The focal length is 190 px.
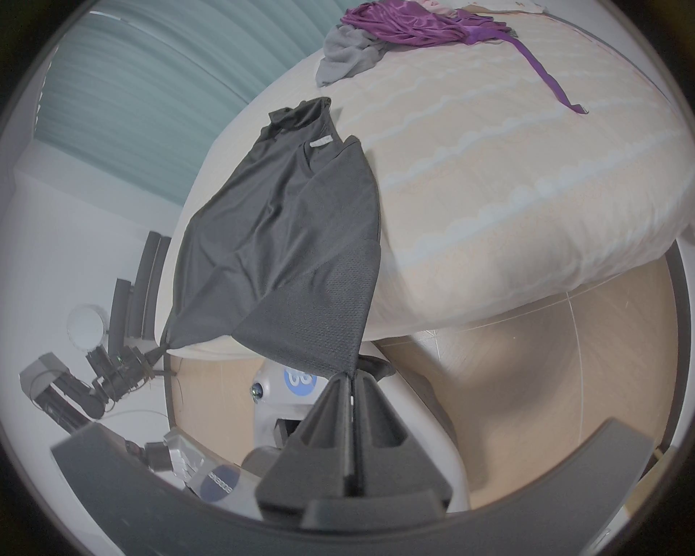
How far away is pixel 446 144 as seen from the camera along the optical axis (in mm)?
143

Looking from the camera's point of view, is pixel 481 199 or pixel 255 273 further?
pixel 255 273

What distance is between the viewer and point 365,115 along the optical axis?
0.691 feet

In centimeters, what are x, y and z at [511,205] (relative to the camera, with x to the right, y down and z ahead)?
(12.3, -5.4, 10.6)

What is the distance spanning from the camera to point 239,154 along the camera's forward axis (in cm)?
45.1

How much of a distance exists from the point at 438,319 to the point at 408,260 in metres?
0.062

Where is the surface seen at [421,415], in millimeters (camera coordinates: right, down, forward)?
(128, 234, 264)

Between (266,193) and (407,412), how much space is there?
431 millimetres

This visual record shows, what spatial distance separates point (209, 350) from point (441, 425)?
42.8cm

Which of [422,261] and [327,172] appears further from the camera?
[327,172]

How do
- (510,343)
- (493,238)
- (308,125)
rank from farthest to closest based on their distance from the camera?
(510,343) → (308,125) → (493,238)

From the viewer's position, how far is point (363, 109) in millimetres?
216

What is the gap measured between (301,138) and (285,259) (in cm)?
23.5

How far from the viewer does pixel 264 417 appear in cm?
39.3

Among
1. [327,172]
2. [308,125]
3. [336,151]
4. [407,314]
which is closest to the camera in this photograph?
[407,314]

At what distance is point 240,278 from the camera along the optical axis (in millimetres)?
236

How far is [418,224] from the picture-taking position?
142 millimetres

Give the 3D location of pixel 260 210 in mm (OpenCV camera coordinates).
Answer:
(-132, -103, 263)

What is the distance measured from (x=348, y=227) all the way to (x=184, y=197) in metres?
2.732

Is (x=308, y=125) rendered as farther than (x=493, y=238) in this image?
Yes

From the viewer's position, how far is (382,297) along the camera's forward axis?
0.505 feet

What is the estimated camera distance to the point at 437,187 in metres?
0.139

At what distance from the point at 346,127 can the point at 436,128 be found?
0.129 m
